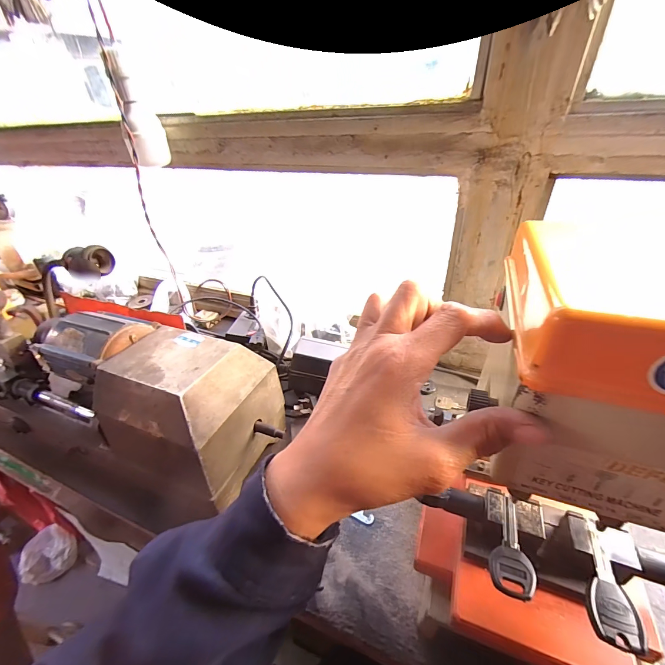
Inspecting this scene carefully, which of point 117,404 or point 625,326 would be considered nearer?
point 625,326

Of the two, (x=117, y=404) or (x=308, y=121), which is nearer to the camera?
(x=117, y=404)

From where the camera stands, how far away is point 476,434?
0.561ft

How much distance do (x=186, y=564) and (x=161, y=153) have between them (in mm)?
529

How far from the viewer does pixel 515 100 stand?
13.27 inches

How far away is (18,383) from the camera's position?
1.380 feet

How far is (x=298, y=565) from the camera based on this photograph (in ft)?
0.575

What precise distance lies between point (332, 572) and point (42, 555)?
3.436 feet

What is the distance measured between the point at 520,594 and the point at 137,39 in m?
0.677

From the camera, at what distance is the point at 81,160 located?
1.842ft

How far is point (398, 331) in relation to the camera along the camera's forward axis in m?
0.199

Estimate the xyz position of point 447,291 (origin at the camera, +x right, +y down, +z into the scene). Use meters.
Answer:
(0.171, -0.062, 0.493)

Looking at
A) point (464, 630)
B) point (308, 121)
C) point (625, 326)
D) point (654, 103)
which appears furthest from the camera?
point (308, 121)

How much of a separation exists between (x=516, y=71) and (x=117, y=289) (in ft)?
2.446

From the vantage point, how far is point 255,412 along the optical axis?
14.83 inches

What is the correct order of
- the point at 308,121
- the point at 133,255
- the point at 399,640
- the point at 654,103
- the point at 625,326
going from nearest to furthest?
the point at 625,326, the point at 399,640, the point at 654,103, the point at 308,121, the point at 133,255

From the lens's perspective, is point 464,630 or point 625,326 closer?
point 625,326

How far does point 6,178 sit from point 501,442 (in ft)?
3.374

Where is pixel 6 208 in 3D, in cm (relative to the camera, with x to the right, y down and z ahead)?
(-68.7, -26.1, 70.0)

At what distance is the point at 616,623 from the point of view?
191 millimetres

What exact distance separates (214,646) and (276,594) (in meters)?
0.040

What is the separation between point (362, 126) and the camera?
1.315ft

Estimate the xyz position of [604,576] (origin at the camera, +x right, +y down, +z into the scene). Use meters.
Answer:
(0.173, 0.156, 0.212)
